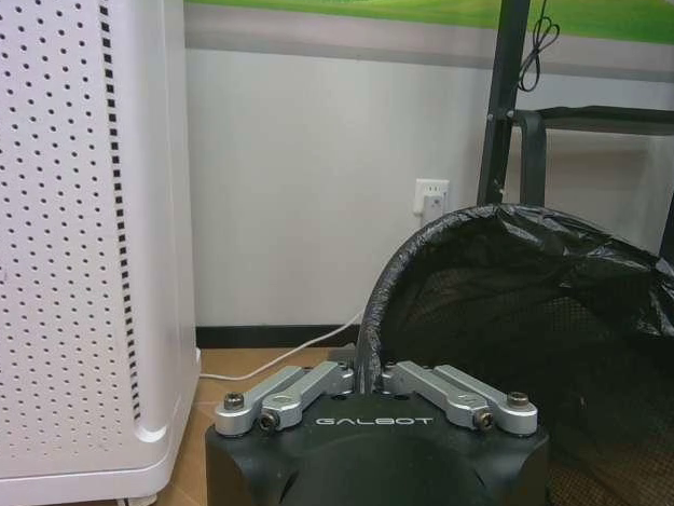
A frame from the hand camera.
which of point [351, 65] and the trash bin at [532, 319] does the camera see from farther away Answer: Point [351, 65]
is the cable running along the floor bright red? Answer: no, the cable on the floor is white.
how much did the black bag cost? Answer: can't tell from the photo.
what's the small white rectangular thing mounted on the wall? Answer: it's a wall power outlet with something plugged into it.
